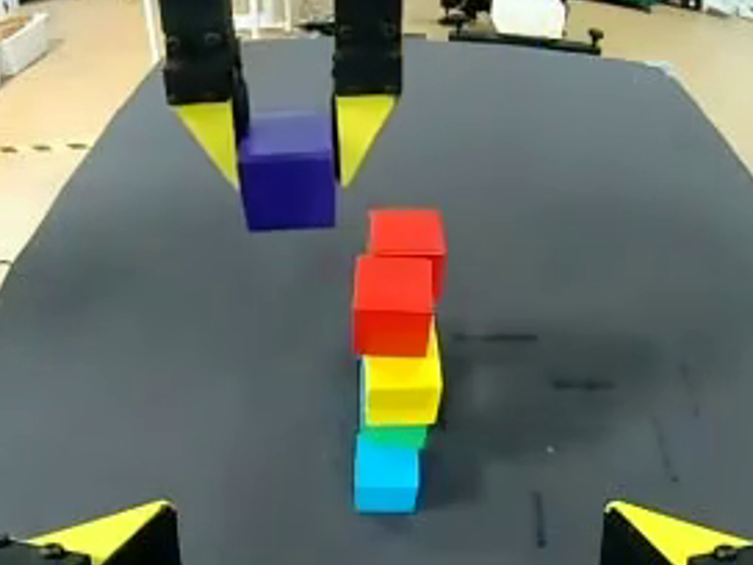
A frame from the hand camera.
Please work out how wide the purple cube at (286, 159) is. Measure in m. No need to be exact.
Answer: Around 0.03 m.
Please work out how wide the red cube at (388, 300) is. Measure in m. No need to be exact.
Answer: Around 0.03 m.
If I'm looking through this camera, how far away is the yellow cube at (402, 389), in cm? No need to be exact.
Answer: Around 23 cm.
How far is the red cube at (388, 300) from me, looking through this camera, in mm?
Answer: Around 226 mm.
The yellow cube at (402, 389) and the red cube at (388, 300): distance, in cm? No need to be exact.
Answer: Around 4 cm.
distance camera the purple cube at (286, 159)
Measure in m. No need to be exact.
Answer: Around 0.18 m.
